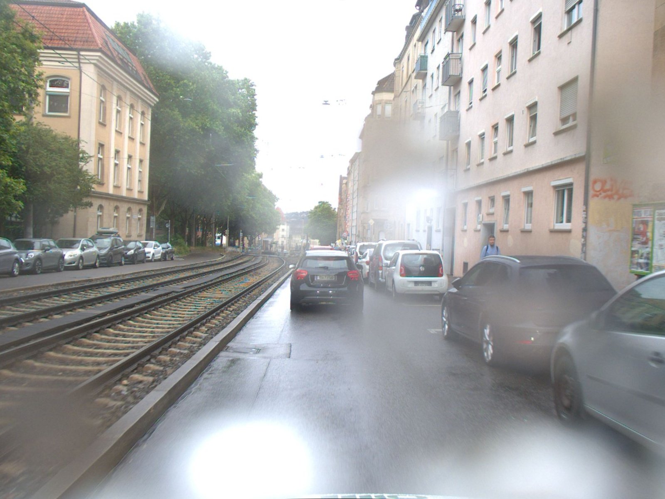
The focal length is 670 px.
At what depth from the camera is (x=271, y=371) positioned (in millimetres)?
8374

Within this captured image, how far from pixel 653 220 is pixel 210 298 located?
11.8m

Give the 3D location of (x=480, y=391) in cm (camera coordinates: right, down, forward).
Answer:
(164, 149, 741)

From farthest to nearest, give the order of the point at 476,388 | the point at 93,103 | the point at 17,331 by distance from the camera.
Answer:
the point at 93,103, the point at 17,331, the point at 476,388

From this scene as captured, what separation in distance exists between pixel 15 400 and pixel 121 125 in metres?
51.0

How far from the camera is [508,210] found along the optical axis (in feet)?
83.0

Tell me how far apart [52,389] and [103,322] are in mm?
4826

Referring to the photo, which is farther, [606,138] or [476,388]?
[606,138]

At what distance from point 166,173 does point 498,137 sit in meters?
49.8

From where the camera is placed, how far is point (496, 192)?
26208 millimetres

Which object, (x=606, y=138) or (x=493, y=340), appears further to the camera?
(x=606, y=138)

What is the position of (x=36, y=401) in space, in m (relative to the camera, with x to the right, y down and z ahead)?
(-2.91, 1.42, 6.63)

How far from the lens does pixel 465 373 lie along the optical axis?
8289 millimetres

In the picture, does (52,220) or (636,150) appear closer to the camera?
(636,150)

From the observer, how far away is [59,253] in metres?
30.1

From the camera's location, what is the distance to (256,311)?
15073mm

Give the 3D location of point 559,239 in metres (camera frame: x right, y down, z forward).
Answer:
(6.56, -0.28, 19.31)

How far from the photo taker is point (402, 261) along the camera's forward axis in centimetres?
1979

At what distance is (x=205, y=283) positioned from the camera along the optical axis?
2567 cm

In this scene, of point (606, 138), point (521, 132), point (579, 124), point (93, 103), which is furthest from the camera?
point (93, 103)

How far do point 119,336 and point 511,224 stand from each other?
16498 millimetres

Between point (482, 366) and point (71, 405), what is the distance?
196 inches

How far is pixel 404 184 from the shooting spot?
54735 millimetres
